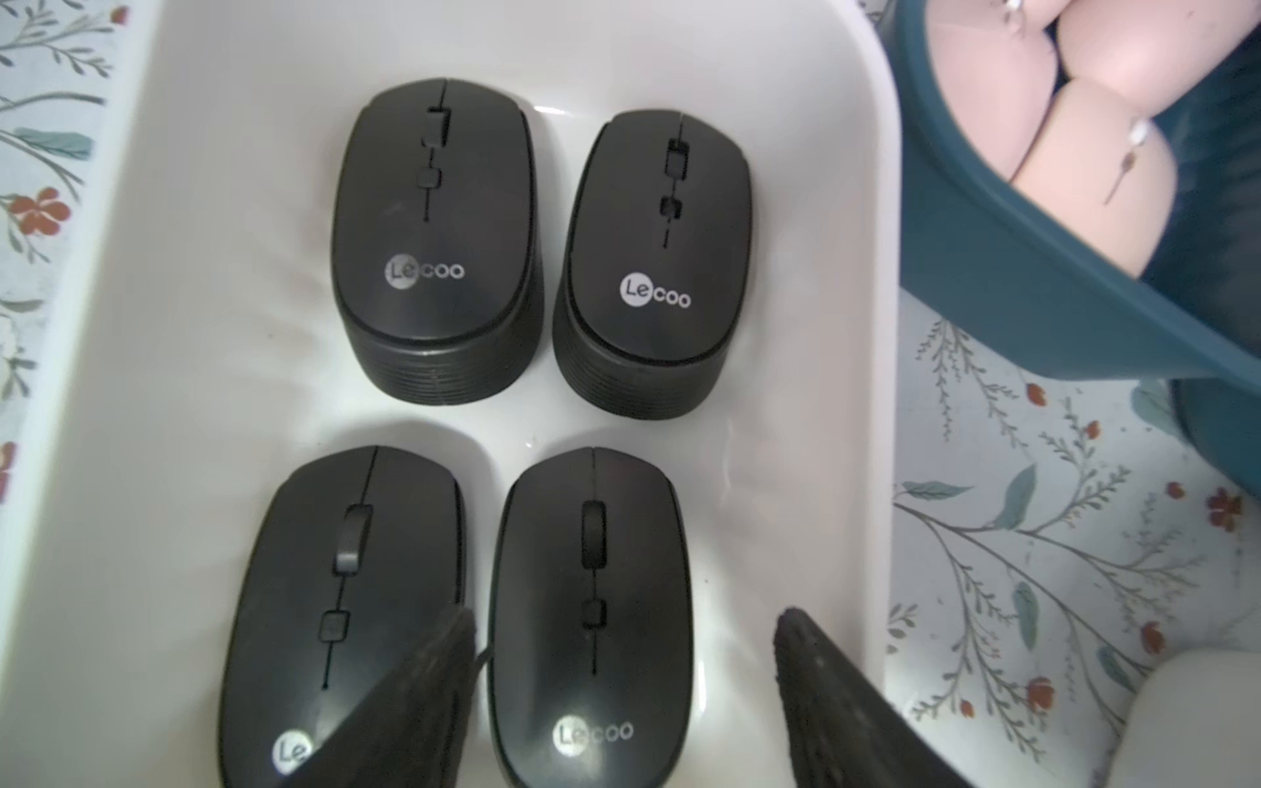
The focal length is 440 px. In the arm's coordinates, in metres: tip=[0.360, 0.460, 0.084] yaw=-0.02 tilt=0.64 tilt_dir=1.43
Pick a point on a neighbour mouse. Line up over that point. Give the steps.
Neighbour mouse: at (341, 579)
Spot straight below the gripper: (617, 597)
Offset right in the image ~ -0.074 m
Offset up in the image ~ 0.007 m
Image right, in the arm's axes = (cos(yaw), sin(yaw)) = (cos(-0.02), sin(-0.02)) = (1.000, -0.020)
Image up, in the arm's axes = (-sin(yaw), cos(yaw)) = (0.020, 1.000)
Move = offset right * image right + offset up * image up = -0.074 * (1.000, -0.020) + 0.007 * (0.020, 1.000) = (-0.074, 0.008) m
Goal = tip + move = (0.360, 0.460) + (-0.074, 0.008) = (0.286, 0.468) m
Distance to move = sqrt((-0.074)**2 + 0.008**2) = 0.074 m
Lined up before moving (within 0.02 m)? 0.074 >= 0.02, so no
